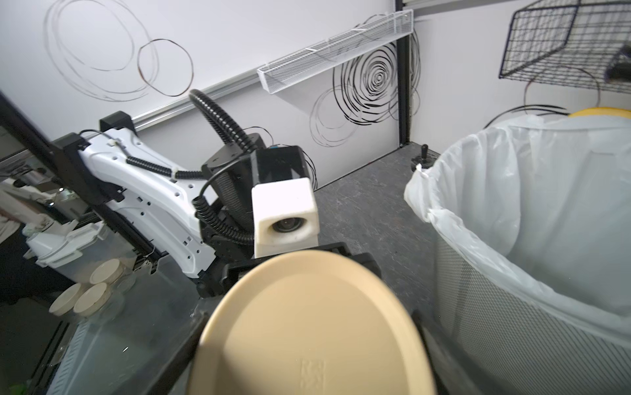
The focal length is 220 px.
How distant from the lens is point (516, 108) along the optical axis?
53.3cm

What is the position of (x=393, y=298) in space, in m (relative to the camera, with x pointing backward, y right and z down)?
(-0.078, 0.030, 0.034)

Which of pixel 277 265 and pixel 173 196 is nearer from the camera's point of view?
pixel 277 265

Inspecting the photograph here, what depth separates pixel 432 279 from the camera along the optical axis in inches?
18.18

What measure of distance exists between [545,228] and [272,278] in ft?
1.40

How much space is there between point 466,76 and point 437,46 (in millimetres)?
122

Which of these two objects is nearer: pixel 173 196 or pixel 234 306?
pixel 234 306

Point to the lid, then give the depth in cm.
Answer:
(314, 328), 7.7 cm

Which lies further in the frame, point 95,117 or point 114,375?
point 95,117

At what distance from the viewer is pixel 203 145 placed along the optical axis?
0.66 metres

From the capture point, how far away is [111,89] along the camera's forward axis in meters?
0.53

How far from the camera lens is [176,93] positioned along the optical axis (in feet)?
1.89

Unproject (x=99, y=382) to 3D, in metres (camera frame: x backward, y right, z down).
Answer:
(-0.498, -0.476, 0.391)

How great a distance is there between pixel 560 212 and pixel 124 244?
1074mm

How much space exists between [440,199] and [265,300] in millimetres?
228

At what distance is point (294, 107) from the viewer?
71.0cm

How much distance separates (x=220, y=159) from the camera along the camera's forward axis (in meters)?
0.20

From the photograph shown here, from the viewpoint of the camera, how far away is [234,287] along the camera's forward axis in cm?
8.4
